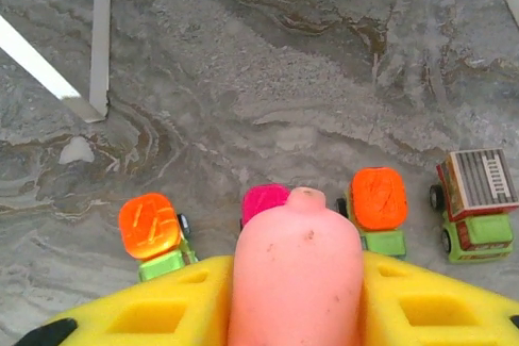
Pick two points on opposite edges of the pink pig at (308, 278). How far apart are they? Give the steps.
True size ≈ 2.4 cm
Edges: (233, 277), (362, 280)
Size in pixels = √((362 − 233)² + (280 − 277)²) = 129 px
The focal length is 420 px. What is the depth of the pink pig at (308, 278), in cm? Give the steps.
Distance from the camera = focal length × true size ÷ size in pixels = 420 × 2.4 ÷ 129 = 7.8 cm
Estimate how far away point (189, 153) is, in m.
0.247
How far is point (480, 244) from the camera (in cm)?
19.1
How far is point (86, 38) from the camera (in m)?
0.289
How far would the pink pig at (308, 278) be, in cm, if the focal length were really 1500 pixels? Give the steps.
Distance from the camera = focal length × true size ÷ size in pixels = 1500 × 2.4 ÷ 129 = 27.9 cm
